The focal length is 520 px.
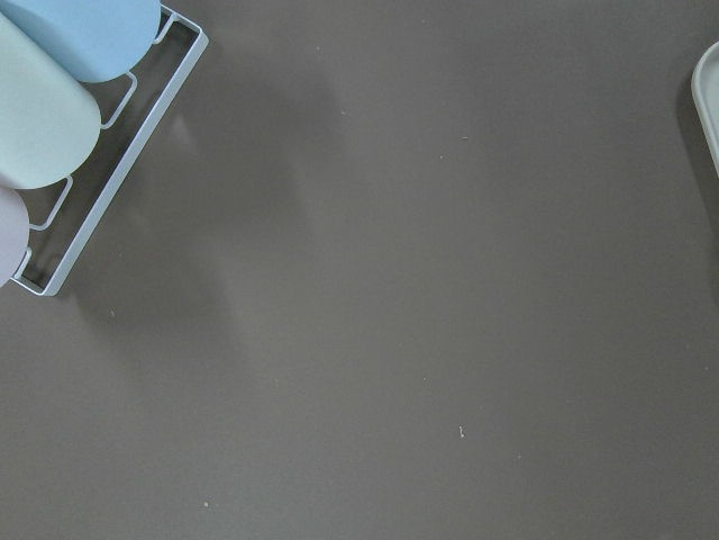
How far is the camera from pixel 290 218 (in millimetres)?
378

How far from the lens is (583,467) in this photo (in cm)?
35.6

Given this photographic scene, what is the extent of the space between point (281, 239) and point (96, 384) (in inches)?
6.73

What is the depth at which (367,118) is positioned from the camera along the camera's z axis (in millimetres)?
379

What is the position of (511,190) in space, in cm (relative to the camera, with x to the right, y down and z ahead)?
(10.7, -5.8, 37.0)

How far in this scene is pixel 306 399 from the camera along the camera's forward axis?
1.212 feet

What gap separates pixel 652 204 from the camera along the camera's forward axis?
0.363 m

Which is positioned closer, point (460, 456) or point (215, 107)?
point (460, 456)

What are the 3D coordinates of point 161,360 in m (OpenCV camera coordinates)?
(-0.143, 0.063, 0.377)

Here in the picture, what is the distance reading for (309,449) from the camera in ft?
1.205

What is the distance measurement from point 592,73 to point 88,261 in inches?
15.33

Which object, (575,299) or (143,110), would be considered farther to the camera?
(143,110)

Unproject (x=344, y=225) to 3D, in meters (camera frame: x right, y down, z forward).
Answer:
(-0.011, -0.034, 0.375)

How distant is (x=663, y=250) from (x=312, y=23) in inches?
11.73

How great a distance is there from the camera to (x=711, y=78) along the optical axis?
1.192 feet

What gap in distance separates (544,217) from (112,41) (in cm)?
29.1

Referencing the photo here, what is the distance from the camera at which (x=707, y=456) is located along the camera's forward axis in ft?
1.154

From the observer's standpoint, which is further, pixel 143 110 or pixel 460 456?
pixel 143 110

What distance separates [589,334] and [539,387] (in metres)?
0.050

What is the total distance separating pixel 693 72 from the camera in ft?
1.174

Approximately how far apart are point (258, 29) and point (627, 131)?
0.276m
